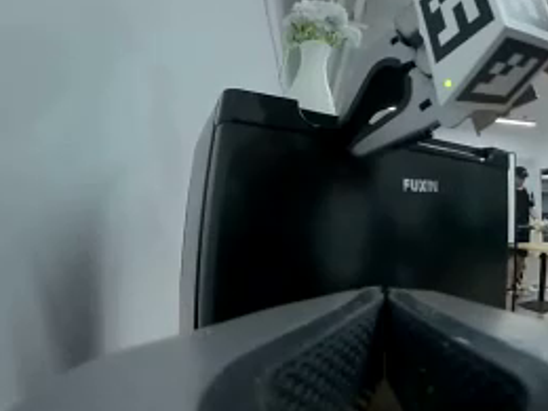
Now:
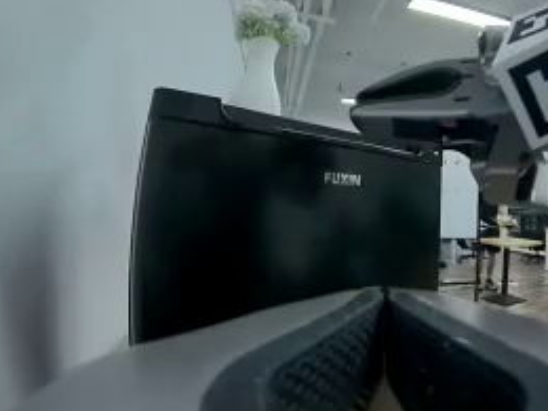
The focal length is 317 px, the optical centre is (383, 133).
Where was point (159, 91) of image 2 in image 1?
[228, 93]
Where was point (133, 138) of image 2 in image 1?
[177, 144]
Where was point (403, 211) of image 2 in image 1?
[472, 217]
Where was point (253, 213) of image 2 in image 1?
[328, 222]
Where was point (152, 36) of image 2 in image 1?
[194, 42]
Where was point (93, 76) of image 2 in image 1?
[138, 82]
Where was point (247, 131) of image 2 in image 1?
[320, 134]
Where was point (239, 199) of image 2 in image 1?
[313, 207]
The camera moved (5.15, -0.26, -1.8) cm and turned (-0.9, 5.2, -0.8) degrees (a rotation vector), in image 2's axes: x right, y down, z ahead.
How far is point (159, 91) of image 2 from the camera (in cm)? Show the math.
Same point in image 1: (228, 93)
Lens distortion: too large to triangulate
Depth ≈ 26.2 cm
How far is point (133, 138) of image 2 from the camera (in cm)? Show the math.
Same point in image 1: (177, 144)
Lens distortion: too large to triangulate
Depth ≈ 69.2 cm
